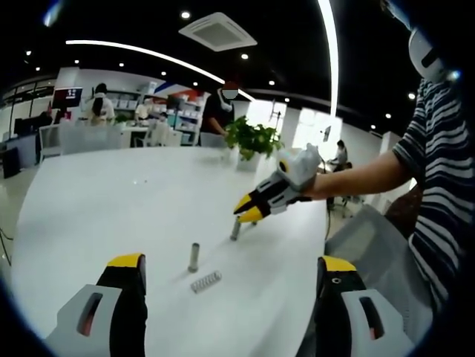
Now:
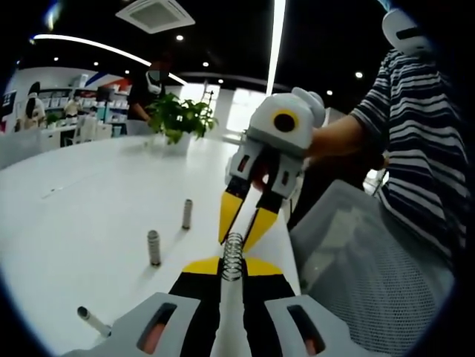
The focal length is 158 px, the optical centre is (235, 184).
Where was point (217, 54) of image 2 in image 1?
[282, 74]
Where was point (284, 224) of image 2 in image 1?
[323, 236]
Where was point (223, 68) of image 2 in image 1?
[288, 87]
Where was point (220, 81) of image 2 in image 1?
[287, 100]
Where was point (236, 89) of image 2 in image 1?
[302, 109]
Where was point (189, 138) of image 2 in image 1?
[259, 157]
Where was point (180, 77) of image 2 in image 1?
[248, 93]
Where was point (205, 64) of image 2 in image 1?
[271, 82]
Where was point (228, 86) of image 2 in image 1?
[294, 105]
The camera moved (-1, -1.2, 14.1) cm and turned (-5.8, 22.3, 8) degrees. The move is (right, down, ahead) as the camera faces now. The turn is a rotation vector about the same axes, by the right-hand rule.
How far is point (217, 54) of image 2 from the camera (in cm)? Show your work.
Same point in image 1: (282, 74)
Lens distortion: too large to triangulate
Depth by eye ≈ 301.7 cm
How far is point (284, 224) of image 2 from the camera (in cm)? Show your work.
Same point in image 1: (323, 236)
Lens distortion: too large to triangulate
Depth by eye ≈ 36.2 cm
